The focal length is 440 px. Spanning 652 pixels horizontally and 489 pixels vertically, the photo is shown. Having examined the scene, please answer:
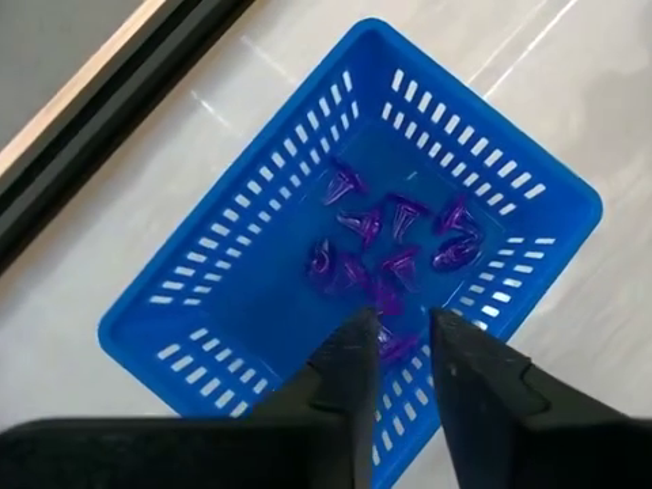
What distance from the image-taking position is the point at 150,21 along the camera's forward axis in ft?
0.704

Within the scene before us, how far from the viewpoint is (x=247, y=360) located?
20.3cm

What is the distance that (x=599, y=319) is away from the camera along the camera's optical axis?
199 mm

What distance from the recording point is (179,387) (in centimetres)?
15.9

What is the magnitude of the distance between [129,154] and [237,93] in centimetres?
6.0

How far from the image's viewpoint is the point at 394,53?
0.160 m

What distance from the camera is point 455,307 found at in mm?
192

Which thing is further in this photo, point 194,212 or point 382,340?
point 382,340

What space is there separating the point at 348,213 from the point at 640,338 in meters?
0.153

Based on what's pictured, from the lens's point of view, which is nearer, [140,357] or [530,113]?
[140,357]

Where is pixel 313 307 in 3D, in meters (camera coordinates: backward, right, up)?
(-0.206, -0.005, -0.029)

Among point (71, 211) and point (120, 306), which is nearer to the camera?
point (120, 306)

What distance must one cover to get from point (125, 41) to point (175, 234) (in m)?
0.117

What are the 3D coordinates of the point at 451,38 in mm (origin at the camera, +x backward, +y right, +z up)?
(-215, 63, 103)

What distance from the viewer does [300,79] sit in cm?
22.0

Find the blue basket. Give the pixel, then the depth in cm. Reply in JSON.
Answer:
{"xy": [349, 258], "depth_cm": 20.6}

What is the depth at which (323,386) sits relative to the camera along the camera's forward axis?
0.216 ft

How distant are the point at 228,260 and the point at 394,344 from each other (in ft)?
0.275
